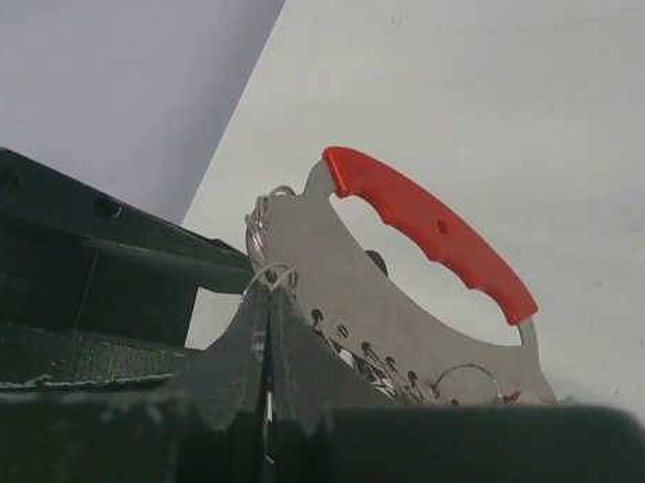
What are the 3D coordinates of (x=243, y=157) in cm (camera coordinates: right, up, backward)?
(-11.4, 12.1, -77.7)

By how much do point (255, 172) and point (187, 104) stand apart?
0.752 feet

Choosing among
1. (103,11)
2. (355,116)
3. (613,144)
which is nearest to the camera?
(613,144)

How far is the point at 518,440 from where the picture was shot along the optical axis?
0.034 metres

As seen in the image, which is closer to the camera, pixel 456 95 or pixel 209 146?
pixel 456 95

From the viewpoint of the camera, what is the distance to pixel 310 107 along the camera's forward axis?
28.00 inches

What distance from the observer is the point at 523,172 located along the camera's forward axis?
1.536 feet

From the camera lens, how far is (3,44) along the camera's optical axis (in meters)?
0.685

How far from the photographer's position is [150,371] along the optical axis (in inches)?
6.59

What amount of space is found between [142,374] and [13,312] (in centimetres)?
4.8

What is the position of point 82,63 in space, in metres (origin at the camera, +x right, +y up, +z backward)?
(-0.347, 0.257, -0.756)

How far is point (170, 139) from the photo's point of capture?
2.851ft

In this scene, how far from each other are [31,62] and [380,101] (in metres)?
0.481

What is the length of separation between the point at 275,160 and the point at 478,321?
1.220 feet

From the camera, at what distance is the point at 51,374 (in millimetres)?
159

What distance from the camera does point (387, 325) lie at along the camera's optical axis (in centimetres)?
21.0

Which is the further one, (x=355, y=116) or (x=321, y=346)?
(x=355, y=116)
